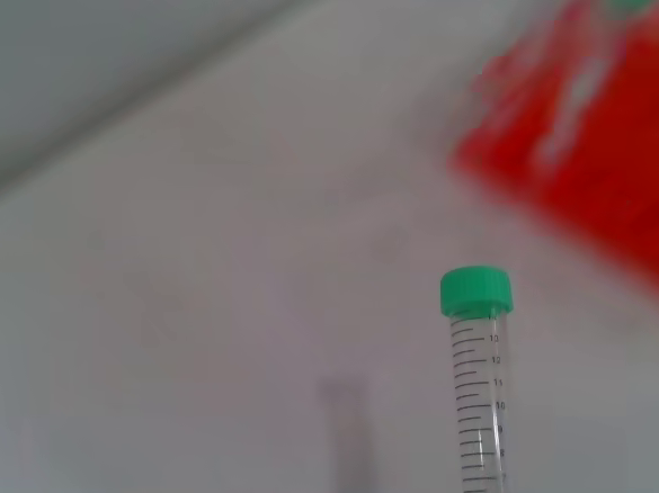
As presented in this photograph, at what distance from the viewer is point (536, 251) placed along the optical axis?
1.211ft

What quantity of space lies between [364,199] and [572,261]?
11.7 centimetres

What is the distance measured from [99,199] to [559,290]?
25.4cm

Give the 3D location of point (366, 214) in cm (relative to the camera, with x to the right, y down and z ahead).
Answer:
(2.1, -1.8, 38.2)

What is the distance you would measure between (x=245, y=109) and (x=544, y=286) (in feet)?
0.685

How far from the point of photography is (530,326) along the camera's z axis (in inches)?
13.44

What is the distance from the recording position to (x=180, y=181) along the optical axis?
395 mm

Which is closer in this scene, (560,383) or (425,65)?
(560,383)

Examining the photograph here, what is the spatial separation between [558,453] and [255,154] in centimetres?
23.0

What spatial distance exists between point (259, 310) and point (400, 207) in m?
0.100

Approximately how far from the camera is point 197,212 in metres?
0.382

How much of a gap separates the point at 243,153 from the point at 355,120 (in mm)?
72

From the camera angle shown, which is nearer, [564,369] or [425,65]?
[564,369]

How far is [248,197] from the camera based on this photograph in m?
0.389

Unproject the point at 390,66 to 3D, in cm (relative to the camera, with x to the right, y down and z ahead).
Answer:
(4.0, -11.8, 45.4)

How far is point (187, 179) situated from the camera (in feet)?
1.301

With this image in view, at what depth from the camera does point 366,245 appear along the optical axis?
369 millimetres

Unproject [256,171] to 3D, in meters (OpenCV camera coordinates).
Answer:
(-0.043, -0.044, 0.400)

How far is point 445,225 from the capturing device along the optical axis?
1.239ft

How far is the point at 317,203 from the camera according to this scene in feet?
1.266
